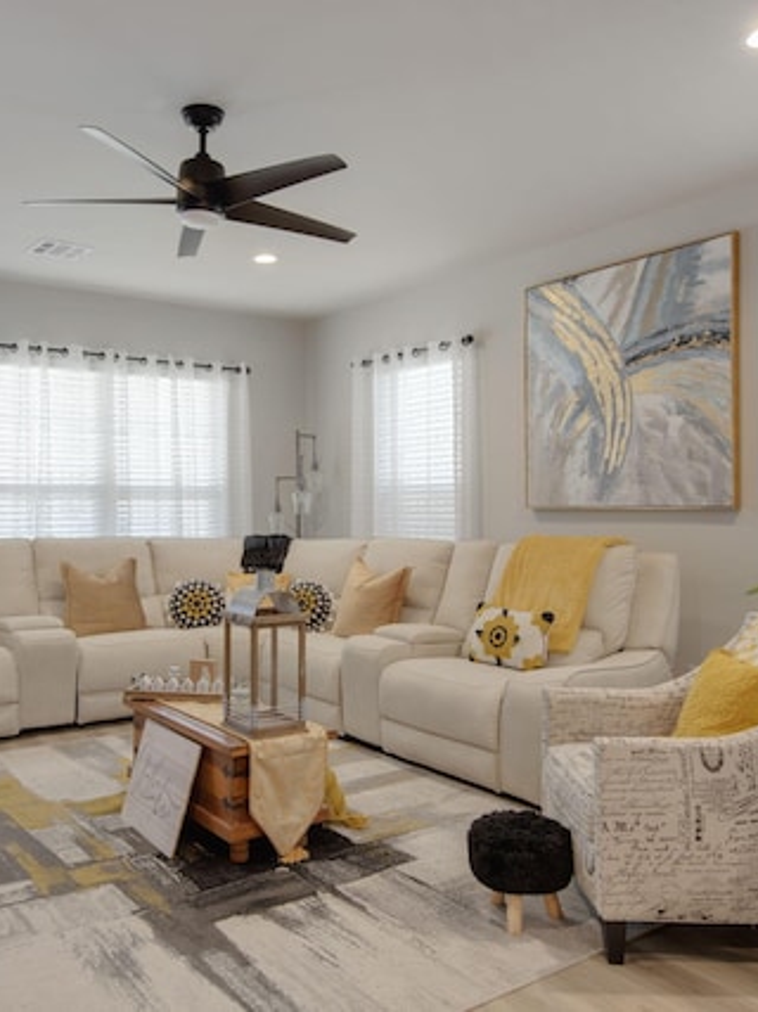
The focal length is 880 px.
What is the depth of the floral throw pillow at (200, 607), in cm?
527.3
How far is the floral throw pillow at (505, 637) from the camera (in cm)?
391.0
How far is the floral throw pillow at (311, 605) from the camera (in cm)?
505.9
